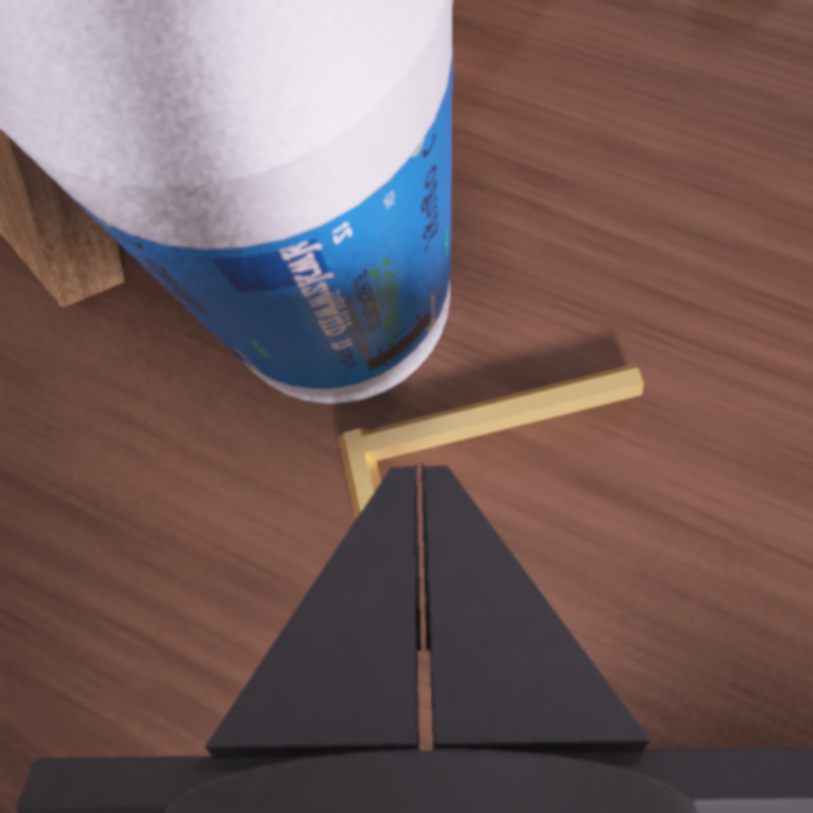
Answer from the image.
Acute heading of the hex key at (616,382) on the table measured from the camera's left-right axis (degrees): 13 degrees
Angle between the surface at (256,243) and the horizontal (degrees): 88 degrees
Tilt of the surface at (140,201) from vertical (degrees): 0 degrees
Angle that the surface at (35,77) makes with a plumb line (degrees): 35 degrees
